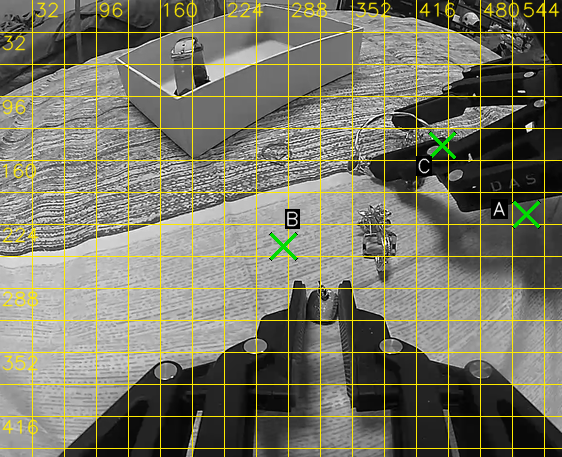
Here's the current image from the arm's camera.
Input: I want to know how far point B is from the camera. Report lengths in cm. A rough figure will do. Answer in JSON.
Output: {"answer_cm": 15}
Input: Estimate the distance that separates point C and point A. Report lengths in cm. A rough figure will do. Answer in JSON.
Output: {"answer_cm": 9}
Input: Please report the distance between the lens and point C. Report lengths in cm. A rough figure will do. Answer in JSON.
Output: {"answer_cm": 13}
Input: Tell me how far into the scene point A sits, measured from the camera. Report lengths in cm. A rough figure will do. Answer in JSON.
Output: {"answer_cm": 14}
